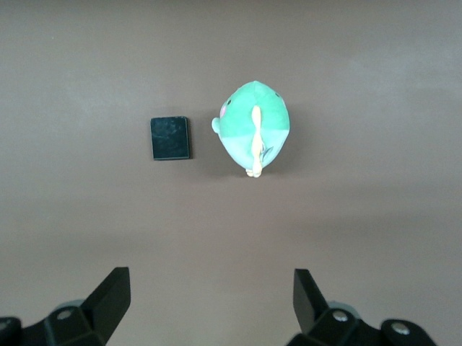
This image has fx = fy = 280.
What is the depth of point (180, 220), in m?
0.587
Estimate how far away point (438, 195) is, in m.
0.563
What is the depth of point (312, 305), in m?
0.114
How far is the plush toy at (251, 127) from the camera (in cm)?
40.2
